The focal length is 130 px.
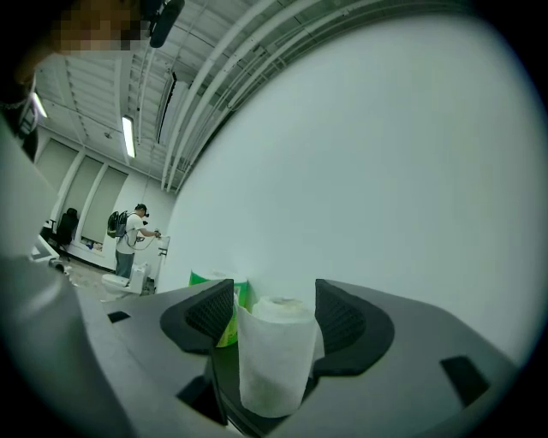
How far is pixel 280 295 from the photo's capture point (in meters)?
0.155

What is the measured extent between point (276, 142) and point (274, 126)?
94 mm

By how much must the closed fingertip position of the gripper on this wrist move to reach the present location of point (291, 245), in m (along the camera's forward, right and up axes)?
(0.063, 0.033, 0.014)

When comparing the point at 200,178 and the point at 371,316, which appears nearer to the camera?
the point at 371,316

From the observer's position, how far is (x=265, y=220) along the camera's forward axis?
222 millimetres

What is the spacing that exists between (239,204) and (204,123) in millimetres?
1722

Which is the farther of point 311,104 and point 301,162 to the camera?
point 311,104

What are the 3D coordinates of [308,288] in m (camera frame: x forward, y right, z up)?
(0.134, 0.042, -0.083)

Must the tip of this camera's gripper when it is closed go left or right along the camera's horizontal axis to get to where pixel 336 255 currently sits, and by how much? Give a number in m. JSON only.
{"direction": "right", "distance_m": 0.075}

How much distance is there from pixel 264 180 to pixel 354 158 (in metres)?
0.175

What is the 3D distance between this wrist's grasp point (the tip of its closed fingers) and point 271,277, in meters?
0.077

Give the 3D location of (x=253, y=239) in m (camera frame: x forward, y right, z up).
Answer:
(0.230, -0.035, -0.041)

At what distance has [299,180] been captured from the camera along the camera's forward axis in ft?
0.643

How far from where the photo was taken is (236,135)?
1.961 ft

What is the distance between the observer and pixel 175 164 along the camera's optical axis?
1999 millimetres

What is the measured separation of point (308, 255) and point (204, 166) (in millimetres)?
1240

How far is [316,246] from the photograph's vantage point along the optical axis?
145 millimetres

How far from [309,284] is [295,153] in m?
0.214

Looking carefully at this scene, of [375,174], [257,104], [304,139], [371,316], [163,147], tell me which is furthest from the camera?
[163,147]

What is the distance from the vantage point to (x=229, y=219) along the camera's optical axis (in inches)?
12.54

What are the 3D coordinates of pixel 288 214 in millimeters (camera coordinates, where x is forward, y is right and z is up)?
(191, 24, 3)

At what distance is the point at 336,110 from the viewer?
184 mm

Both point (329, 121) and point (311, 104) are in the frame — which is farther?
point (311, 104)

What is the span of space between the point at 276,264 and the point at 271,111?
493 mm

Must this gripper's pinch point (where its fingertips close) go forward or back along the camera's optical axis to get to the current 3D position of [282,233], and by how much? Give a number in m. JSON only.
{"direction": "forward", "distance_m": 0.081}

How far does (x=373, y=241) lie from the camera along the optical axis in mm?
104

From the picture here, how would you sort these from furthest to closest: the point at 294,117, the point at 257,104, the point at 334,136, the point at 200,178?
the point at 200,178 → the point at 257,104 → the point at 294,117 → the point at 334,136
